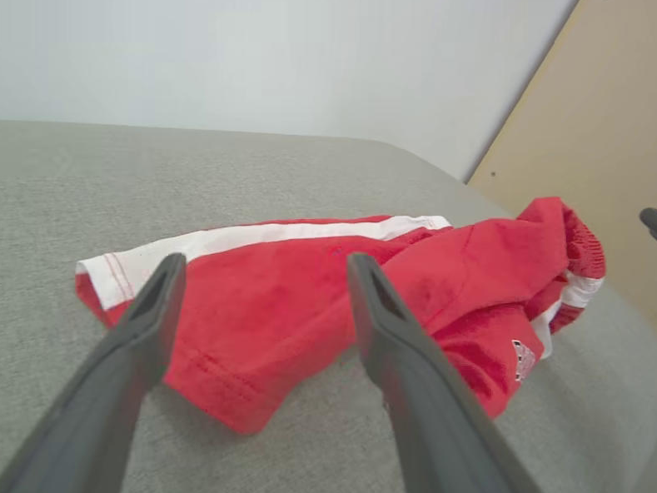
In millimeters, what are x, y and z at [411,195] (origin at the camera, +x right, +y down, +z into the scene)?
(100, -62, 510)

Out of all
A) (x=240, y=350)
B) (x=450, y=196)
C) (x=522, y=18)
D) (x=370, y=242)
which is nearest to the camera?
(x=240, y=350)

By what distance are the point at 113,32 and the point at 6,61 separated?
12.3 centimetres

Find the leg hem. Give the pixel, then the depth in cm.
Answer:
(220, 385), 15.7 cm

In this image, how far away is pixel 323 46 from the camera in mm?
644

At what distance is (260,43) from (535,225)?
18.00 inches

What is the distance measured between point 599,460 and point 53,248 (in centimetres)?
36.4

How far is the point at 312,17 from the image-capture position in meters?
0.599

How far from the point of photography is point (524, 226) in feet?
0.971

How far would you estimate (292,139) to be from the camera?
51.7 cm

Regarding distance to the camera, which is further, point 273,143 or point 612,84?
point 612,84

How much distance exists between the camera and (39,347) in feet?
0.540

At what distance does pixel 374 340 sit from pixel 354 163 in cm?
45.9

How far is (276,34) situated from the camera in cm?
58.0

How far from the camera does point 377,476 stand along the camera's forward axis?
0.203m

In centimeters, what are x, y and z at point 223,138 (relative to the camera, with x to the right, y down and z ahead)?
(-11.5, -12.0, 43.6)

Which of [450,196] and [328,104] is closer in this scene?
[450,196]

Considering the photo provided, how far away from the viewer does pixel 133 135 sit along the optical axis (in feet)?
1.183
